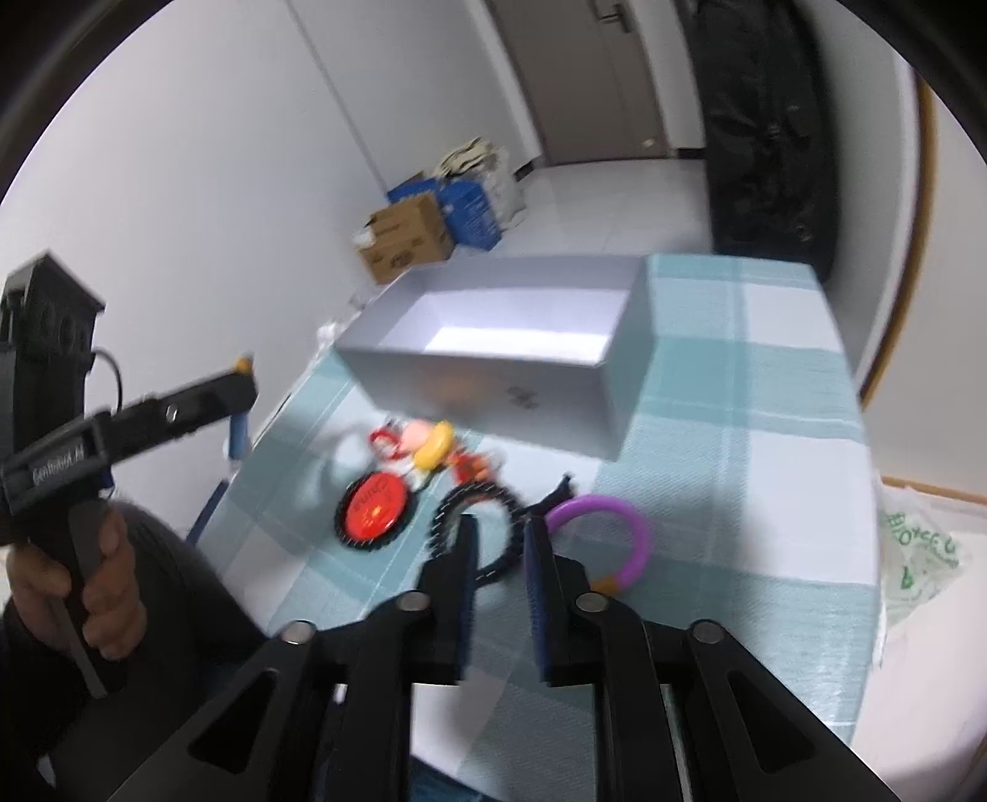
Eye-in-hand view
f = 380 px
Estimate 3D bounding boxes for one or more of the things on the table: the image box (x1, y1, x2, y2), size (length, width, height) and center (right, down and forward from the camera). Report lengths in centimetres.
1. yellow toy: [413, 421, 455, 473]; [2.9, 1.3, 2.0]; [-3.0, 2.9, 20.8] cm

